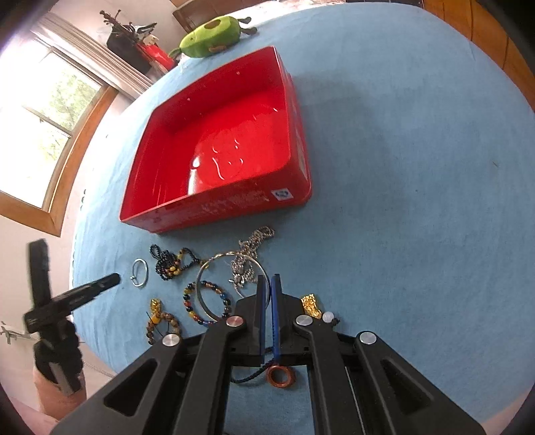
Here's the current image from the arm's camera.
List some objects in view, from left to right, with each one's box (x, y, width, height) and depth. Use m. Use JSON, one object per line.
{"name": "red plastic box", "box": [120, 47, 191, 186], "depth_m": 0.266}
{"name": "brown beaded bracelet", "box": [146, 298, 34, 47], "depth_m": 0.236}
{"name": "colorful beaded bracelet", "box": [183, 280, 48, 47], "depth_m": 0.231}
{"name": "silver chain necklace", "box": [229, 226, 46, 71], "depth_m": 0.210}
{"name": "reddish brown ring pendant", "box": [266, 365, 30, 23], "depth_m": 0.158}
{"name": "gold pendant", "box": [301, 294, 21, 25], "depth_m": 0.175}
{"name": "white bead", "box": [322, 311, 12, 12], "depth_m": 0.163}

